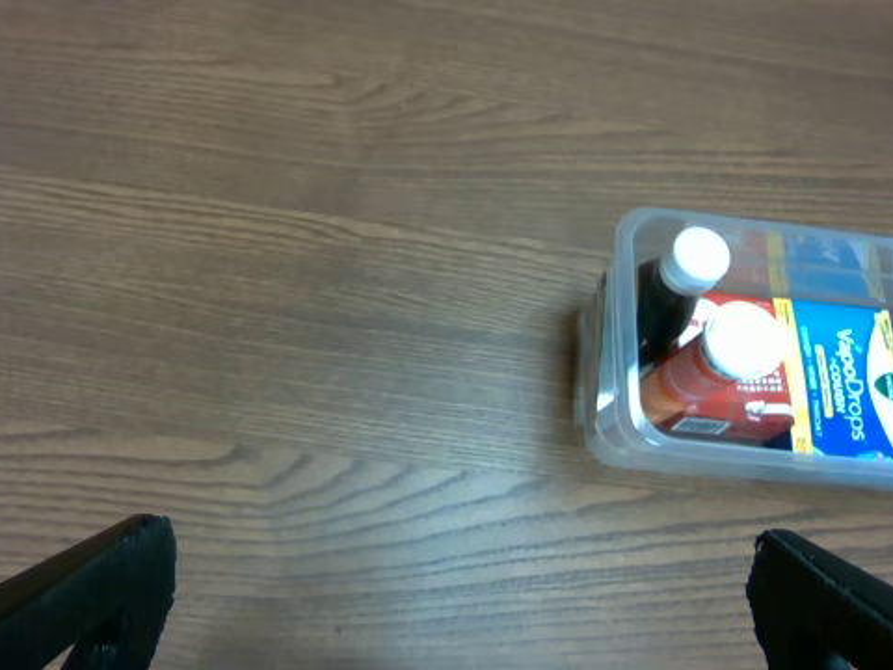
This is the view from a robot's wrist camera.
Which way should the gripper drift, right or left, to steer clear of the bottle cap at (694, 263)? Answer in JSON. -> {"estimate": "left"}
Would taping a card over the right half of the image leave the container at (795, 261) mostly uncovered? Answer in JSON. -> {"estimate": "no"}
